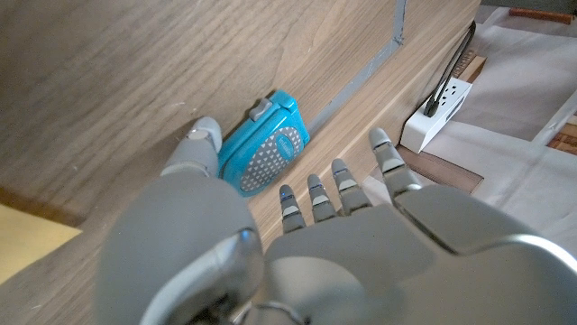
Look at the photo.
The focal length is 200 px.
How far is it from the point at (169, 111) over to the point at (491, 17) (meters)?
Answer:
0.775
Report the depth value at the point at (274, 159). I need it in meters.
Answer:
0.177
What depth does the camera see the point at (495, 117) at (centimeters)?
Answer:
42.2
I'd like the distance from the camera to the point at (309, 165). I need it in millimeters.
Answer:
287
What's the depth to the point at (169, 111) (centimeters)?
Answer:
12.7
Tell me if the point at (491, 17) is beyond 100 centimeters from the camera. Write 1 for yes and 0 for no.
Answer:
0
